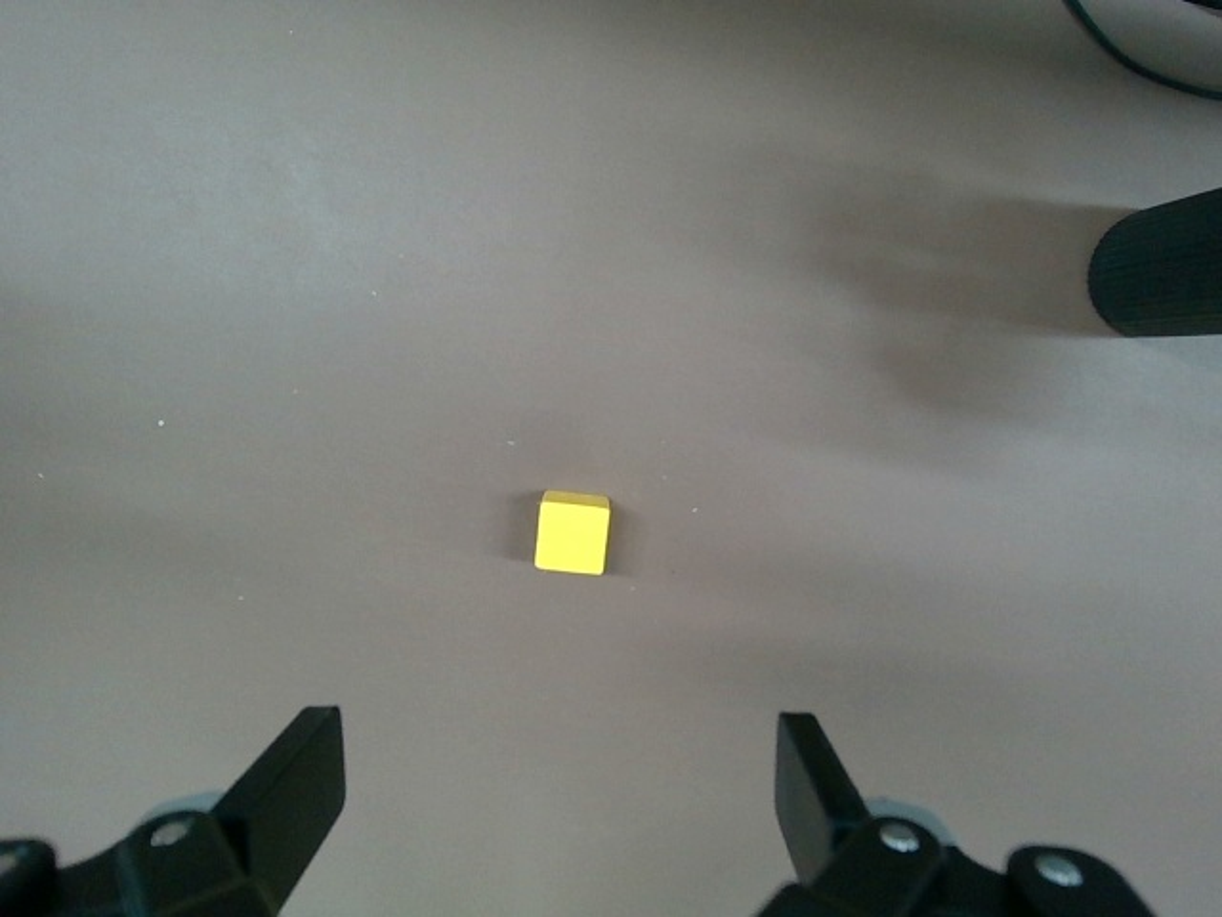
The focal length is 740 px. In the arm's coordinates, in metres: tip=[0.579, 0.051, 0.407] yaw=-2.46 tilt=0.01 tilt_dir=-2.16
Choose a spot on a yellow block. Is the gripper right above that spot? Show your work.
Yellow block: at (575, 520)
Going straight down, the gripper lands at: (589, 479)
Gap right in the picture ≈ -0.009 m
Gap up in the picture ≈ -0.022 m
Picture right, in the arm's axes = (cos(yaw), sin(yaw)) = (cos(-2.46), sin(-2.46)) = (-0.777, -0.630)
Picture up, in the arm's axes = (-sin(yaw), cos(yaw)) = (0.630, -0.777)
Move = gap right × picture right + gap up × picture up = -0.009 × (-0.777, -0.630) + (-0.022) × (0.630, -0.777) = (-0.007, 0.023) m
New position = tip + move = (0.579, 0.051) + (-0.007, 0.023) = (0.572, 0.074) m
Distance to move = √((-0.007)² + 0.023²) = 0.024 m
Lined up (within 0.02 m)? 0.024 ≥ 0.02, so no
